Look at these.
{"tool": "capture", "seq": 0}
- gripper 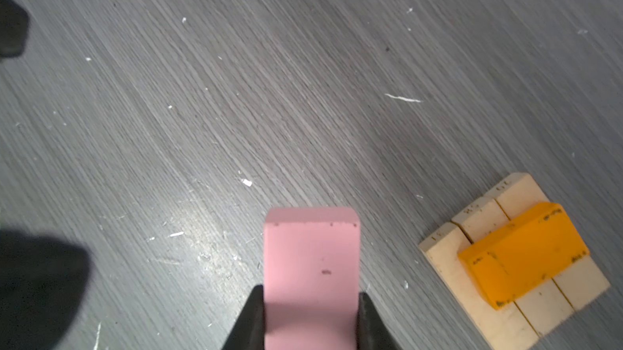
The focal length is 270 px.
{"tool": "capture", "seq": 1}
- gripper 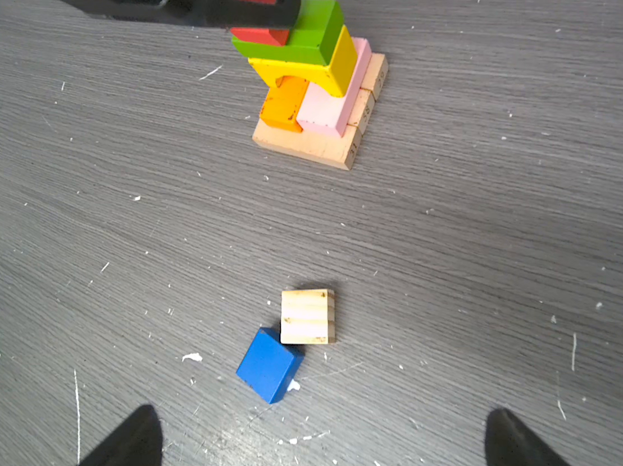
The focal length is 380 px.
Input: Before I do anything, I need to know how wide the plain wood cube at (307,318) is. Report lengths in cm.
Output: Around 3.3 centimeters
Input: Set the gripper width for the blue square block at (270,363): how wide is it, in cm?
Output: Around 3.2 centimeters
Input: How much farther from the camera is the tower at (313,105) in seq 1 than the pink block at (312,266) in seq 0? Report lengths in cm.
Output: 16.4 centimeters
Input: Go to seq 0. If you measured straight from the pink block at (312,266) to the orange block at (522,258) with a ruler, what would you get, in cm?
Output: Around 12.9 centimeters
